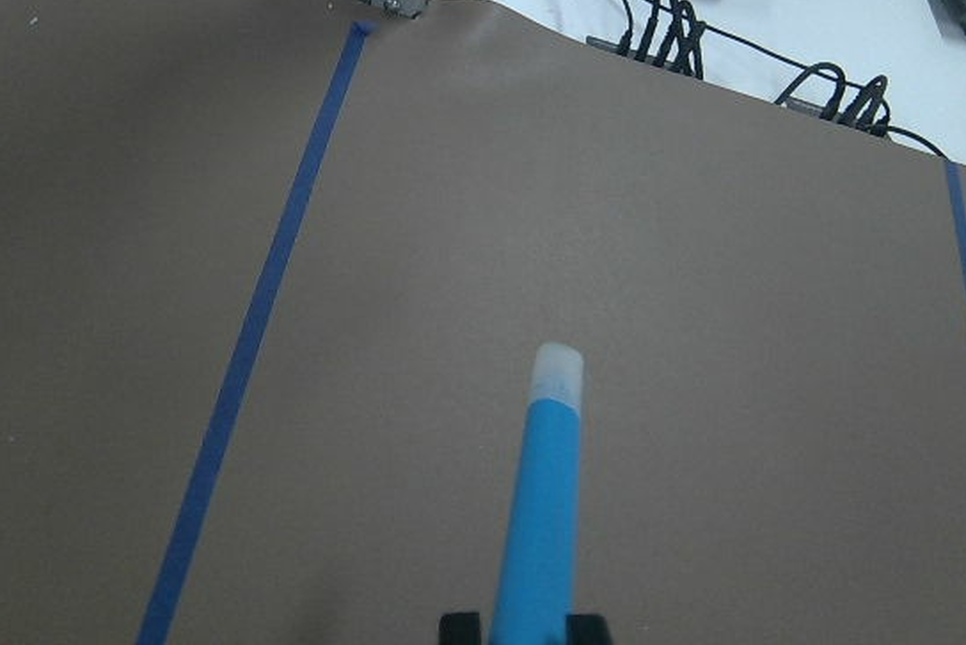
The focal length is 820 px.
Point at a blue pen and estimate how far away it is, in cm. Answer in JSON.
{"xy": [538, 573], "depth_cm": 17.4}
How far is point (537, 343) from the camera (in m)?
0.41
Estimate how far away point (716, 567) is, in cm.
37.2
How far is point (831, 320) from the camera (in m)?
0.46
